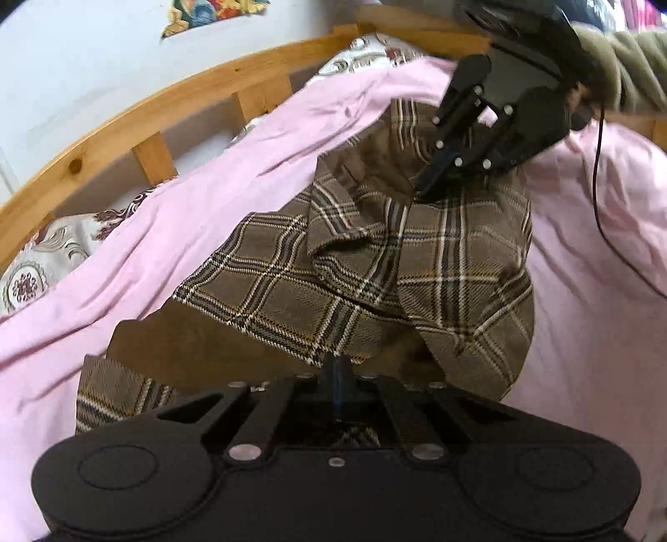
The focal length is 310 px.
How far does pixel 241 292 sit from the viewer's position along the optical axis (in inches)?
9.41

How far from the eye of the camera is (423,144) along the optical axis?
322mm

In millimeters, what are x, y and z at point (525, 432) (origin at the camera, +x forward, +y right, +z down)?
(61, 45, 35)

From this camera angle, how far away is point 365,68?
1.450 feet

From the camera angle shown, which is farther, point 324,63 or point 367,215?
point 324,63

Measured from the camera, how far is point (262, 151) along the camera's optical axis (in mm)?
401

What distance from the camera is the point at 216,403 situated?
7.9cm

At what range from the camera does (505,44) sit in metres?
0.181

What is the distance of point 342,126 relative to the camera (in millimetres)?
402

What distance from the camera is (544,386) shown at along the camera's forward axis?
18.1 centimetres

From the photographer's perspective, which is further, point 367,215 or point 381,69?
point 381,69

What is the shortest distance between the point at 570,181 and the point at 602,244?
4.32 inches

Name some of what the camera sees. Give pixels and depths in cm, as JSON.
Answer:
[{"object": "plaid garment", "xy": [354, 267], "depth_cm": 24.2}]

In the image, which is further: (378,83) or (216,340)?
(378,83)

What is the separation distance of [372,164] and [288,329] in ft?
0.706

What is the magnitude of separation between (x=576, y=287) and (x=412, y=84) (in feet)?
1.239

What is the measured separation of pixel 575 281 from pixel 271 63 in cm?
53.9

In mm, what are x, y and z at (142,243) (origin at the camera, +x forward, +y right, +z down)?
(305, -225, -52)
